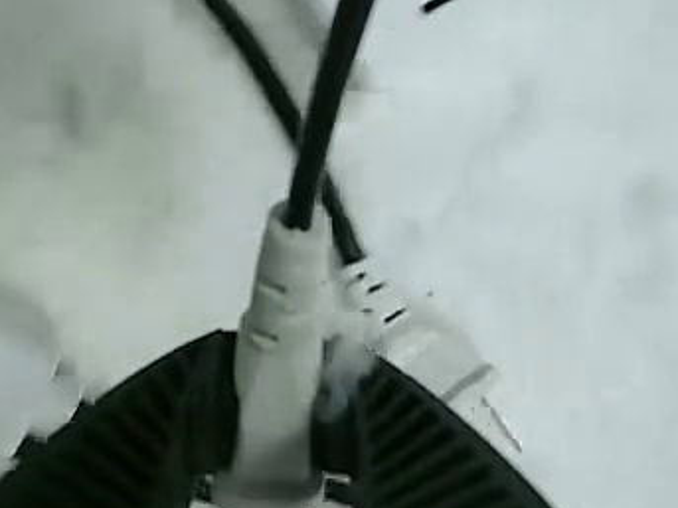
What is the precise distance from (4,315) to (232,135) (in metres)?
0.058

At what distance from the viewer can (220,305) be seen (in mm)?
188

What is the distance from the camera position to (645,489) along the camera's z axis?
0.200 m

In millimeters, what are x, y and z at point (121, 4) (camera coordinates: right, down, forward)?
(-44, -50, 178)

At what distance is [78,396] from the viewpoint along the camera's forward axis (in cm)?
18.4

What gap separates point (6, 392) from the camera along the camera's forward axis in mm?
170

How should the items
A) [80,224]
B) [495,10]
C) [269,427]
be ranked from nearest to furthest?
1. [269,427]
2. [495,10]
3. [80,224]

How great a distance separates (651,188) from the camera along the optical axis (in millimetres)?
189

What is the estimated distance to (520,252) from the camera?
0.190 metres

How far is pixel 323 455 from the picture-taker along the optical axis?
0.415 ft

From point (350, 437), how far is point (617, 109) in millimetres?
102

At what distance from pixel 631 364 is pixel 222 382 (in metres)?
0.105

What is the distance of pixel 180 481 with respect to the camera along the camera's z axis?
109 millimetres

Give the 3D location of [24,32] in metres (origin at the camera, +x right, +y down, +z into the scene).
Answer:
(-0.063, -0.045, 0.178)

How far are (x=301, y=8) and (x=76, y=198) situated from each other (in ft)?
0.199

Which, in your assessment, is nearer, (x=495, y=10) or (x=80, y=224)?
(x=495, y=10)

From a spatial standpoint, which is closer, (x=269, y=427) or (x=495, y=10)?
(x=269, y=427)
